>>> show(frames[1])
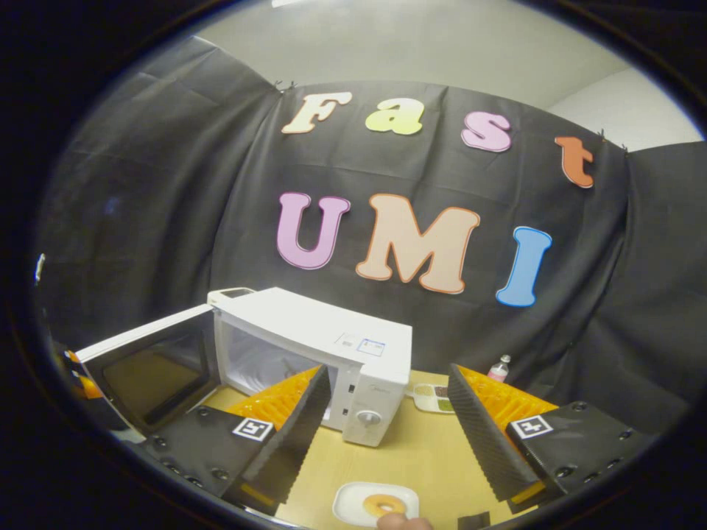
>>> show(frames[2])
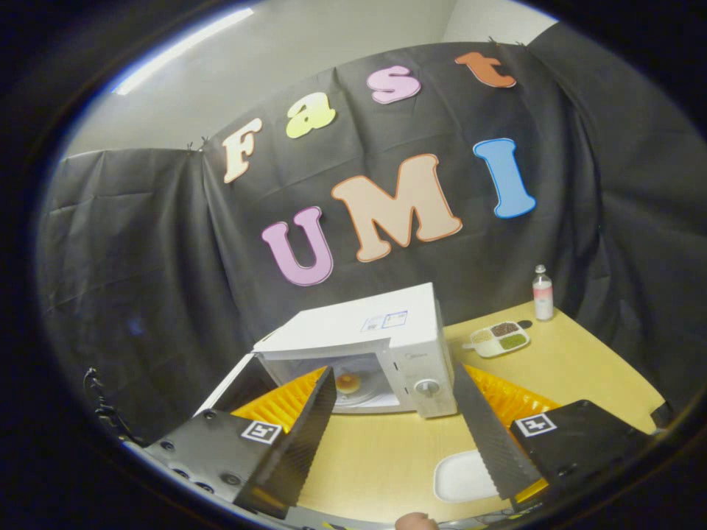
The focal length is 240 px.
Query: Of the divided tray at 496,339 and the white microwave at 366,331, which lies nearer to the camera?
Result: The white microwave, I think.
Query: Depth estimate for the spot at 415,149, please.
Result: About 68.1 cm.
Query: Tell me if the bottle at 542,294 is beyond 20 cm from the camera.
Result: Yes.
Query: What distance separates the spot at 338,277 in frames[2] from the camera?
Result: The depth is 86.8 cm.
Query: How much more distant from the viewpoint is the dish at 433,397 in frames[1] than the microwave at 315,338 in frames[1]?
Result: By about 14.0 cm.
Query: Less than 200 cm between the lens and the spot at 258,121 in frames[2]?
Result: Yes.
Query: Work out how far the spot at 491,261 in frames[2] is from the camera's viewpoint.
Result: It's 69.2 cm away.
